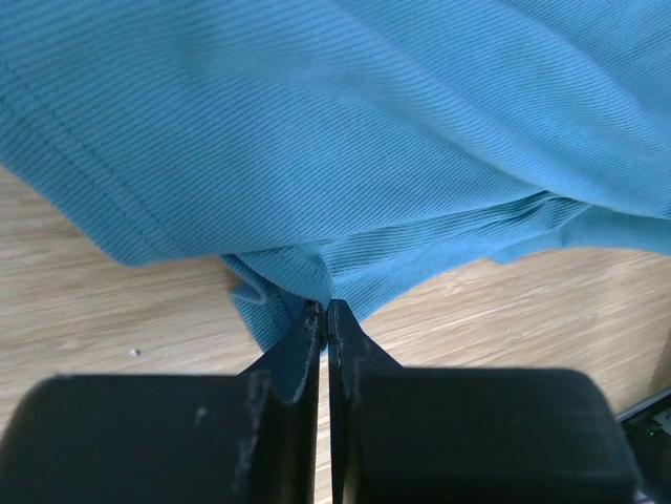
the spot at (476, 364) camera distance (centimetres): 25
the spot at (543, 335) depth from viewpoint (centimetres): 28
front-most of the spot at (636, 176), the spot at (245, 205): spot at (245, 205)
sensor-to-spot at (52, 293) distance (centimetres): 13
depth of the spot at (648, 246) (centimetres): 21
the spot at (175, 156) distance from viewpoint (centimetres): 11
